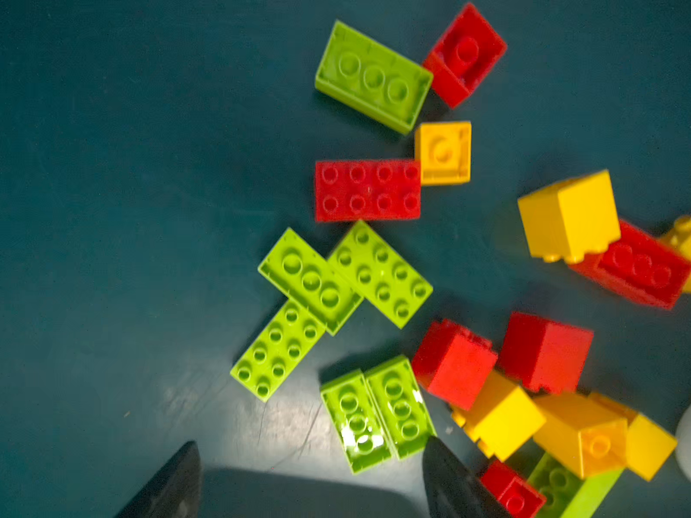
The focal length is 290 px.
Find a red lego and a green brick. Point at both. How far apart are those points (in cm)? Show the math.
Red lego: at (466, 52), depth ≈ 16.9 cm
Green brick: at (374, 80), depth ≈ 17.8 cm
Difference in the image plane ≈ 5.2 cm
Depth difference = 17.8 - 16.9 = 0.9 cm
Total distance = sqrt(difference in the image plane^2 + depth difference^2) = sqrt(5.2^2 + 0.9^2) = 5.3 cm
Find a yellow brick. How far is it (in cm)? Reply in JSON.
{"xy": [570, 214], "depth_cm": 17.2}
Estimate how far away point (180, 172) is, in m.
0.187
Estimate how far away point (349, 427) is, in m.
0.202
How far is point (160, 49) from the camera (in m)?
0.177
